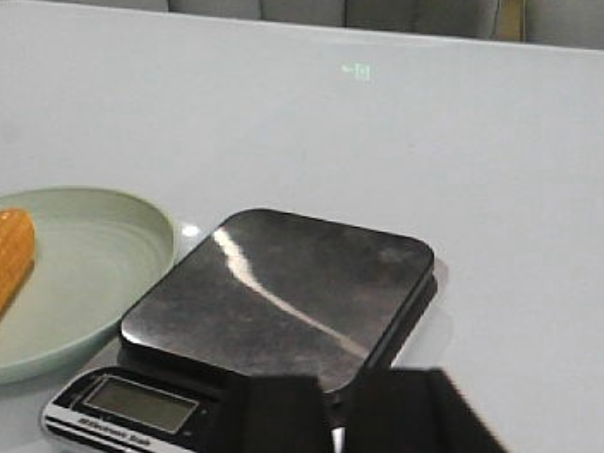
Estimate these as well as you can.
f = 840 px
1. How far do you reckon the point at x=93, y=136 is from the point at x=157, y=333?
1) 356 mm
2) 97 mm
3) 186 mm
1
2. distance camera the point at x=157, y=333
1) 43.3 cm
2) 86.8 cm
1
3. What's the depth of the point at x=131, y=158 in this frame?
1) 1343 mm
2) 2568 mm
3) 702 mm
3
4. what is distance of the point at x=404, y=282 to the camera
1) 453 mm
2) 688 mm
1
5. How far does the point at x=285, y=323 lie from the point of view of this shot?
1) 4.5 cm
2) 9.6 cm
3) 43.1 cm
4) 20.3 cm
3
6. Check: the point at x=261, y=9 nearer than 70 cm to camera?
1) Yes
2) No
2
